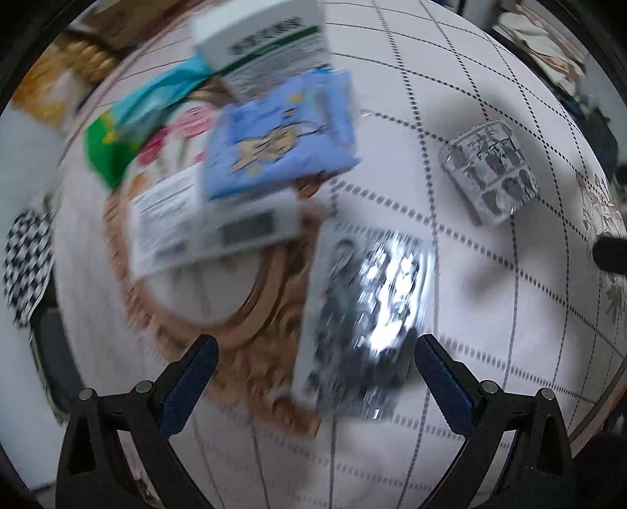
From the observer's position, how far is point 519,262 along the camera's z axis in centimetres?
18.8

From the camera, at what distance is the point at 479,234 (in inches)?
7.88

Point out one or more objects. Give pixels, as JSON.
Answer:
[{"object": "blue printed packet", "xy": [282, 137]}, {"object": "white box", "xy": [220, 227]}, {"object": "checkered cloth", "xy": [28, 266]}, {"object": "white gridded tablecloth", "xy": [489, 313]}, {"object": "silver blister pack", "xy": [368, 320]}]

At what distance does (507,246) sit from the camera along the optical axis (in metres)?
0.192

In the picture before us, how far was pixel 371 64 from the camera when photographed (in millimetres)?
231

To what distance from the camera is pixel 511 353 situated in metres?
0.184

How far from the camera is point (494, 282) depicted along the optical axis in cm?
19.5

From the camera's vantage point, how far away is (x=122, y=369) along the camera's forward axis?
1.007 ft

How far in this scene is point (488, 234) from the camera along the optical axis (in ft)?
0.649

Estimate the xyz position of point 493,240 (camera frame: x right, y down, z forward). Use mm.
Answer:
(184, -27, 196)
